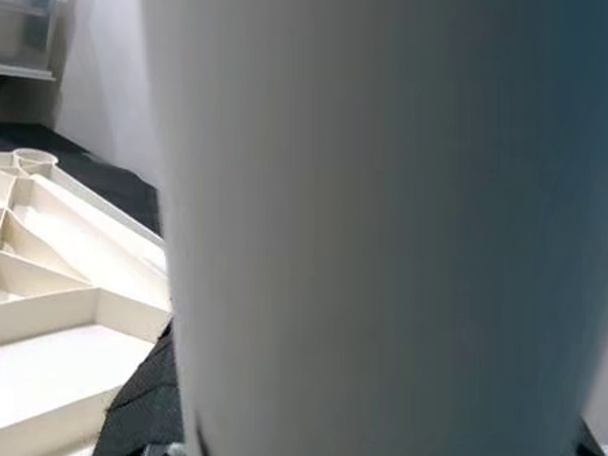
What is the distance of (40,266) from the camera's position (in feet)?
1.516

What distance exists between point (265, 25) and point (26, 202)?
65.9 centimetres

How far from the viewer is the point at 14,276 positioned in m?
0.455

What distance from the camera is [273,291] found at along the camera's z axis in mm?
50

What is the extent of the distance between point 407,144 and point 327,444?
31 mm

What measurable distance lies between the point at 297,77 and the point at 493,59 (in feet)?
0.049

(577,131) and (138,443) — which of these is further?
(138,443)

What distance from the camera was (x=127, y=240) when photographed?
1.831 ft

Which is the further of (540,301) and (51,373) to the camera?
(51,373)

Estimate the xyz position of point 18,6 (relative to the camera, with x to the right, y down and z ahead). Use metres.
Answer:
(-0.451, -0.351, 0.860)

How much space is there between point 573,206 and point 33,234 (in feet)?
1.762

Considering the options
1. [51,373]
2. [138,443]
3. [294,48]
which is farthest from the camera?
[51,373]

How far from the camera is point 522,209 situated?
0.047 m

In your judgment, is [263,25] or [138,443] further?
[138,443]

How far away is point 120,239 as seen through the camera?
0.560m

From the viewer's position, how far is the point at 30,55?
0.921 meters

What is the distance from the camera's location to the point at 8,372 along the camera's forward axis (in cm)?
36.1

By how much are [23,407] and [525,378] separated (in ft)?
1.166

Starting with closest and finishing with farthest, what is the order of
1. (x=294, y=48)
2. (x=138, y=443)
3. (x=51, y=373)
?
(x=294, y=48) → (x=138, y=443) → (x=51, y=373)

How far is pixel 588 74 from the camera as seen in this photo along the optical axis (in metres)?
0.043

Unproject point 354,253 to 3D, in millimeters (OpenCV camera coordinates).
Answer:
(4, 2, 48)

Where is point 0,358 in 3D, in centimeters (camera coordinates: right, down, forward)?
(-20.7, 8.9, 37.0)
